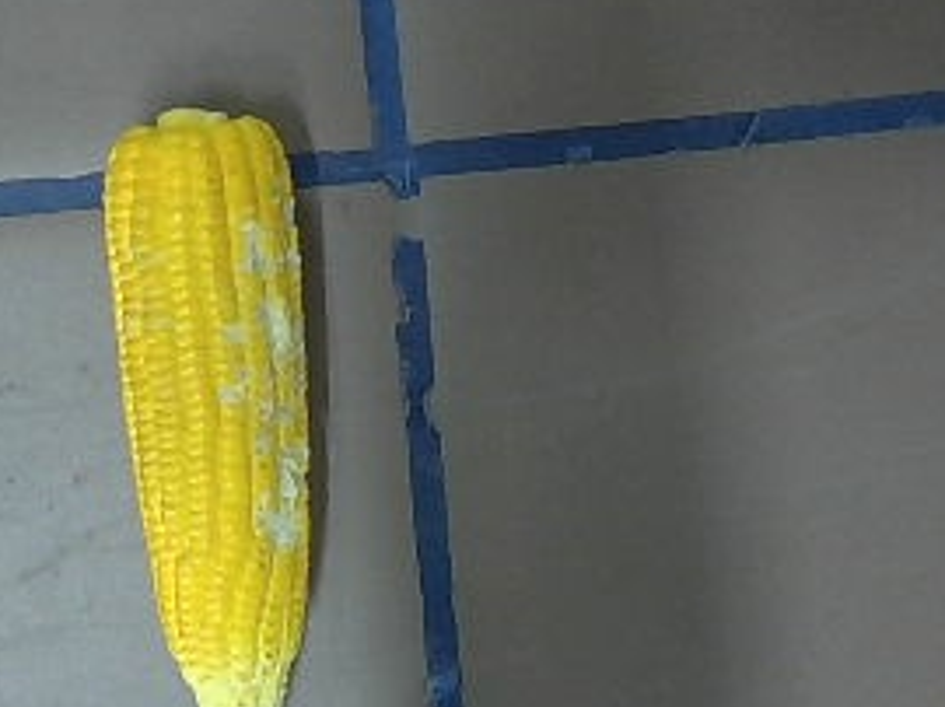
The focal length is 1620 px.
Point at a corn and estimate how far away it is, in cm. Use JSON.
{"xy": [201, 218], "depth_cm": 43.0}
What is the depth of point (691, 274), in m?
0.48
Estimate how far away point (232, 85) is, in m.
0.47
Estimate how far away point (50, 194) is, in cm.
47.0
